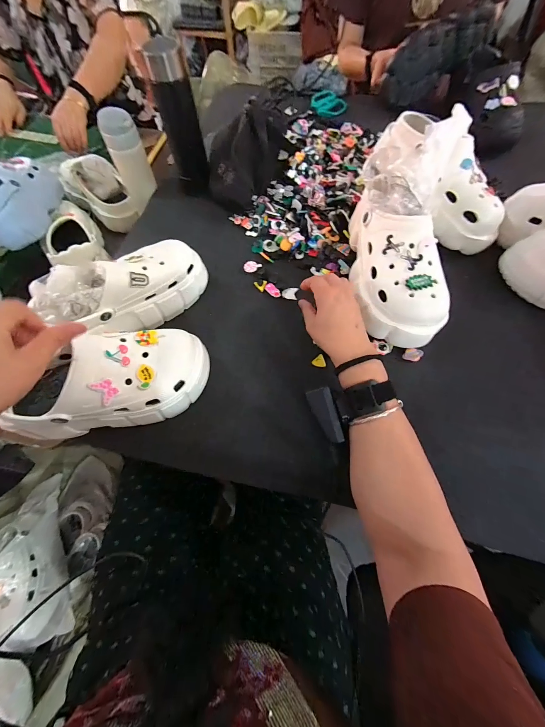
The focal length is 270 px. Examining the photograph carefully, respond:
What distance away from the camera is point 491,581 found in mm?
588

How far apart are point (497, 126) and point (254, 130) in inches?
18.99

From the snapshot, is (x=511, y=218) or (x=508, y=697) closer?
(x=508, y=697)

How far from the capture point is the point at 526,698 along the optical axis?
0.190 metres

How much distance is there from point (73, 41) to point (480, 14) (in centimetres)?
113.0

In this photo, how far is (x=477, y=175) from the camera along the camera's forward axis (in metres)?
0.426

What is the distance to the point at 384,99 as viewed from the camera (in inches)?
25.29

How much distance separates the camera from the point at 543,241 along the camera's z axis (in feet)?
1.299

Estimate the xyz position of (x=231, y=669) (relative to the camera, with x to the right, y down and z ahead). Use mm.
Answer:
(-40, 294, 263)

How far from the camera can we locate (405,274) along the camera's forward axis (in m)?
0.370

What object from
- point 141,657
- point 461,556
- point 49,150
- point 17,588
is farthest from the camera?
point 49,150

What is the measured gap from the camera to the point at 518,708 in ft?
0.618

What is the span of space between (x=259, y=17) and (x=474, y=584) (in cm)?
281.6

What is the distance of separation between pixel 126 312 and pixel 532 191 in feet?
2.168

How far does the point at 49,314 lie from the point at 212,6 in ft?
8.641

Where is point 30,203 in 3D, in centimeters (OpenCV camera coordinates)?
(-49.1, -32.6, 55.7)

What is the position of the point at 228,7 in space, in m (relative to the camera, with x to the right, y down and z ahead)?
(-0.277, -2.253, 1.737)

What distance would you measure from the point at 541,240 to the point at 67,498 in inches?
43.64

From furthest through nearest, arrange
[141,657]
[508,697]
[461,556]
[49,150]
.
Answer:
[49,150] → [141,657] → [461,556] → [508,697]

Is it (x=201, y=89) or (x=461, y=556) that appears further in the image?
(x=201, y=89)

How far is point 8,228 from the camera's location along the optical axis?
0.523m

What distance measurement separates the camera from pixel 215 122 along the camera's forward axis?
78.7cm

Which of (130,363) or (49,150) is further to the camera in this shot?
(49,150)
